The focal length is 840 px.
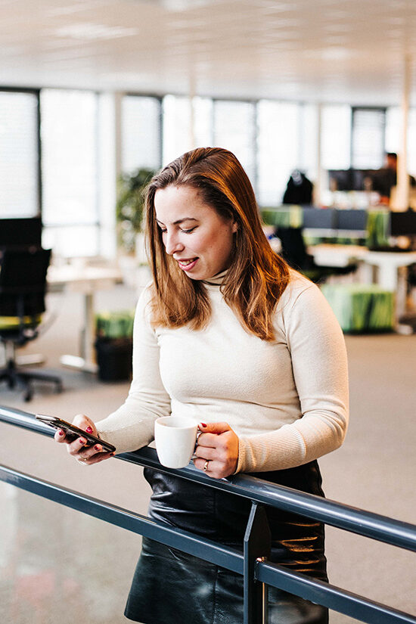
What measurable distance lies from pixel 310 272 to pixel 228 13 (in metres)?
3.81

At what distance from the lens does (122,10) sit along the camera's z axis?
655cm

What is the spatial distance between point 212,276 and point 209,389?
0.73 feet

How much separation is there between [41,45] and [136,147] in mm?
4765

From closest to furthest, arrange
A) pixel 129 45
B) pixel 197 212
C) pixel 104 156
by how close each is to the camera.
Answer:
pixel 197 212 < pixel 129 45 < pixel 104 156

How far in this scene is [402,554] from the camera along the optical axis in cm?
326

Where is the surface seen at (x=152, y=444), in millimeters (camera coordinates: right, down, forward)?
(-141, 336, 2133)

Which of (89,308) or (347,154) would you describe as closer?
(89,308)

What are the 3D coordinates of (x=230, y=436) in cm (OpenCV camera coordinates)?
(4, 20, 134)

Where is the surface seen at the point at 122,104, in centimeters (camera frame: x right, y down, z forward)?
(-131, -316, 1279)

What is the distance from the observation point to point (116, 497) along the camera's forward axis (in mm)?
3795

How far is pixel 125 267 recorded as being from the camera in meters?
12.0

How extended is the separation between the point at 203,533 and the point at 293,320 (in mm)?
434

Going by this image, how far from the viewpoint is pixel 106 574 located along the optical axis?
2.66 meters

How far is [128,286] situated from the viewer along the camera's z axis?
12.3m

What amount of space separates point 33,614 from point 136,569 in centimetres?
96

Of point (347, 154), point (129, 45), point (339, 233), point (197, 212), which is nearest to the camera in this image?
point (197, 212)

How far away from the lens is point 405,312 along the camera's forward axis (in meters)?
9.97

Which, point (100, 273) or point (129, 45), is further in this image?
point (129, 45)

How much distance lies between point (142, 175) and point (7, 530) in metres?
9.39

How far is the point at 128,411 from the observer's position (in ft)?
5.60

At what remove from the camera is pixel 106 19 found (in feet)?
22.7

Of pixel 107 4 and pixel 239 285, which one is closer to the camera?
pixel 239 285
